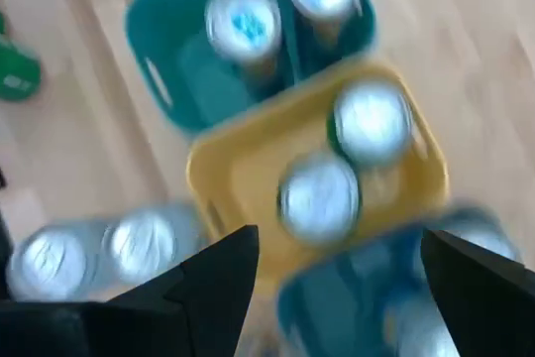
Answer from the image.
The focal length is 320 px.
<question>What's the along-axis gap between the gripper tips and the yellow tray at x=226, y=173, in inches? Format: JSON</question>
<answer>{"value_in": 8.5}</answer>
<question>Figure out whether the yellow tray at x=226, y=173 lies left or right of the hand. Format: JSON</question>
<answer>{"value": "left"}</answer>
